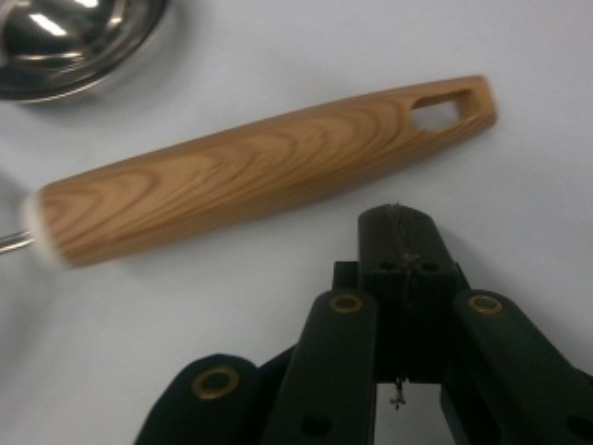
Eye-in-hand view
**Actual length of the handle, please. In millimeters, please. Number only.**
119

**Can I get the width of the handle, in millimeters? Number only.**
22

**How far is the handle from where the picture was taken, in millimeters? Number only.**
94

